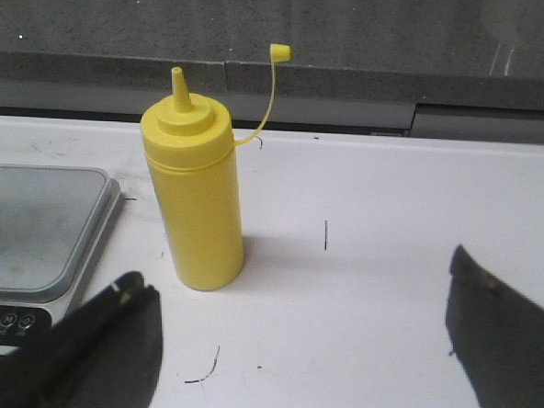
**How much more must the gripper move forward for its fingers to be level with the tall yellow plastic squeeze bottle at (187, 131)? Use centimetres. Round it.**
Around 19cm forward.

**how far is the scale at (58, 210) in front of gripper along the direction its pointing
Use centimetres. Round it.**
Around 28cm to go.

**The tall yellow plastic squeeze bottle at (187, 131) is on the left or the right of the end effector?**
Confirmed: left.

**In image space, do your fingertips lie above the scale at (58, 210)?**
No.

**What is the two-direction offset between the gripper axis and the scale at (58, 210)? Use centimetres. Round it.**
Shift 22cm left and 10cm down.

